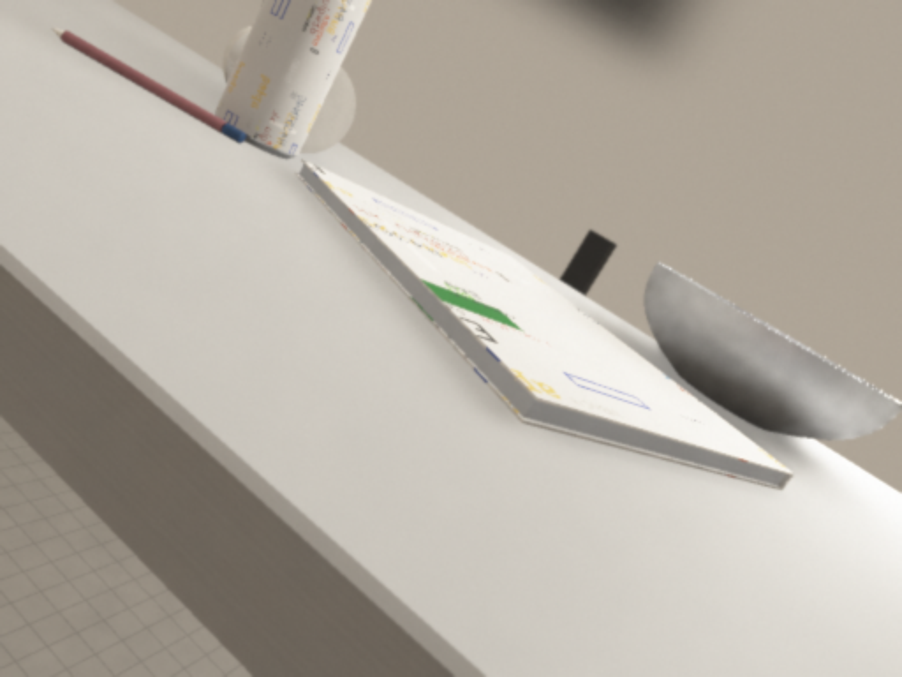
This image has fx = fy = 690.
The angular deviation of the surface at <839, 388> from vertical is 6 deg.
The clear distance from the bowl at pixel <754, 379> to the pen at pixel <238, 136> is 263 mm.
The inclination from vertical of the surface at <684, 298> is 7 deg.
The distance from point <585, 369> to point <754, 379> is 162 mm.
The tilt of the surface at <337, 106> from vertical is 0 deg.
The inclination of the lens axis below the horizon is 14 deg.
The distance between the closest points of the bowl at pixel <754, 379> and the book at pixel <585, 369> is 43 mm.
